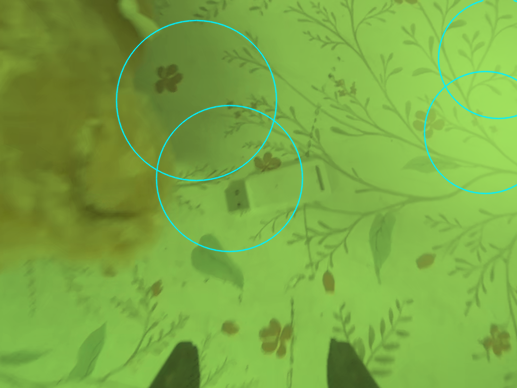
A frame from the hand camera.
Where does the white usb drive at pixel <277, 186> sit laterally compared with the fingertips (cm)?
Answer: Right: 0.6 cm.
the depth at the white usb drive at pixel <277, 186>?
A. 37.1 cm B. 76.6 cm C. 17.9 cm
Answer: C.
